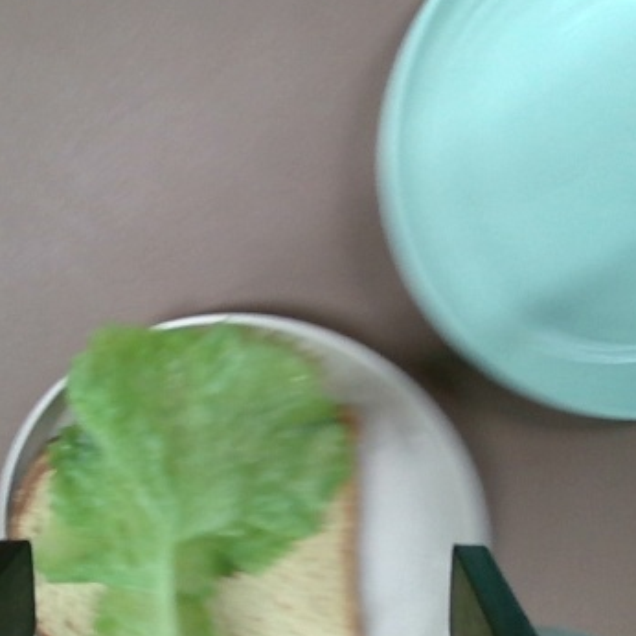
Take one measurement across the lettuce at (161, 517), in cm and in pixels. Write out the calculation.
True size ≈ 9.5 cm
Edges: (52, 451), (255, 573)
Apparent size = √((255 - 52)² + (573 - 451)²) = 237 px
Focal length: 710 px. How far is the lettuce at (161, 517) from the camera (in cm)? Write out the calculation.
Distance from the camera = focal length · true size / apparent size = 710 · 9.5 / 237 = 28.5 cm
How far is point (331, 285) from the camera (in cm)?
29.2
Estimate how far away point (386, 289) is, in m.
0.291
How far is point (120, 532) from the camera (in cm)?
26.0
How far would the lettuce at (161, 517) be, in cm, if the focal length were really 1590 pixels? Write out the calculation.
Distance from the camera = focal length · true size / apparent size = 1590 · 9.5 / 237 = 63.7 cm
